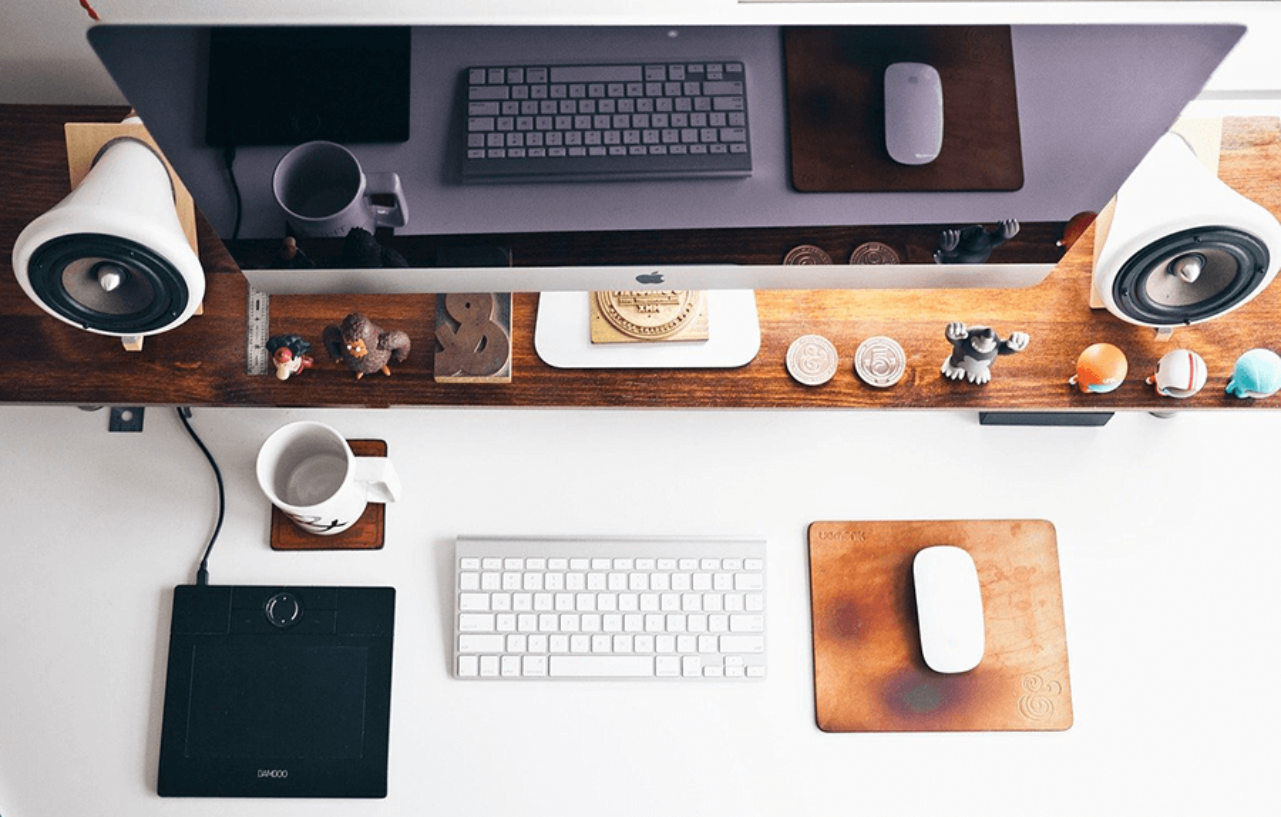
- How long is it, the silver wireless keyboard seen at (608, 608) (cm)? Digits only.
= 26.9
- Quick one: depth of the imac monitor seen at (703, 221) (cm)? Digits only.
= 94.3
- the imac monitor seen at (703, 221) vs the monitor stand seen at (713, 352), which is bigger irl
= imac monitor
